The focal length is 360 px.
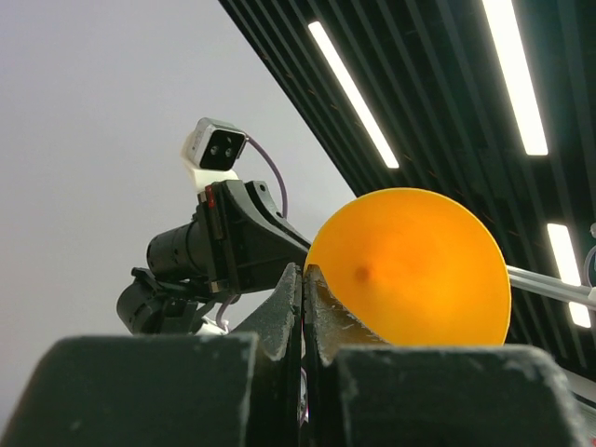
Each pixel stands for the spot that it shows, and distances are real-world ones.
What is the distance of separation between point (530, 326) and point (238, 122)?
3.947 m

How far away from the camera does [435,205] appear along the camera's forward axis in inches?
6.06

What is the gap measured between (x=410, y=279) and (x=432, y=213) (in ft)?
0.106

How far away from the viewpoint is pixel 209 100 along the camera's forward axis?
767mm

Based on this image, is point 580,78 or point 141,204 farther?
point 580,78

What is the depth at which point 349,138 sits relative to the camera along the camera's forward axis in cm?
307.4

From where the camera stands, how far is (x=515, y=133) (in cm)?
197.2

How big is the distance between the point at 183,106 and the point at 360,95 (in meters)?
1.967

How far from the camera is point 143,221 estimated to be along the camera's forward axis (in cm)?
73.4

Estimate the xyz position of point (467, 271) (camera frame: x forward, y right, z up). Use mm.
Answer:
(153, 69, -20)

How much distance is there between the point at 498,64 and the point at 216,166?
1816mm

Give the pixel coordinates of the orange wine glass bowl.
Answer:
(410, 270)

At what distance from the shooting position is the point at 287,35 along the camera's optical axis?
257.2 cm

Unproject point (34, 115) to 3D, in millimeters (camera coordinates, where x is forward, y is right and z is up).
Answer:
(608, -453, 185)

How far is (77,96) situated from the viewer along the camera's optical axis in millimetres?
637

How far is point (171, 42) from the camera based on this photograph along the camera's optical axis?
70.7cm

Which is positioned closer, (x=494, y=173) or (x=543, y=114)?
(x=543, y=114)

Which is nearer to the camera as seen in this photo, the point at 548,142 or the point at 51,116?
the point at 51,116
